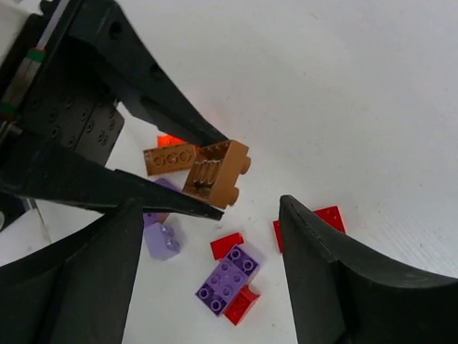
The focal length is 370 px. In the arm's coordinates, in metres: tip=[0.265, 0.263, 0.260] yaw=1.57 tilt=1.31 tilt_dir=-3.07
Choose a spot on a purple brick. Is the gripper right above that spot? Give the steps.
Purple brick: at (159, 235)
Where the gripper would land: (282, 273)
Error right in the image ≈ -0.119 m
Error up in the image ≈ 0.038 m
Image right, in the arm's axes = (cos(yaw), sin(yaw)) = (cos(1.57), sin(1.57)) = (0.001, 1.000)
Image up, in the arm's axes = (-sin(yaw), cos(yaw)) = (-1.000, 0.001)
Move = error right × image right + error up × image up = -0.119 × (0.001, 1.000) + 0.038 × (-1.000, 0.001) = (-0.038, -0.119) m
Target = tip + move = (0.265, 0.263) + (-0.038, -0.119) = (0.227, 0.144) m
Length of the move = √((-0.038)² + (-0.119)²) = 0.125 m
Lined up (within 0.02 m)? 0.125 ≥ 0.02, so no
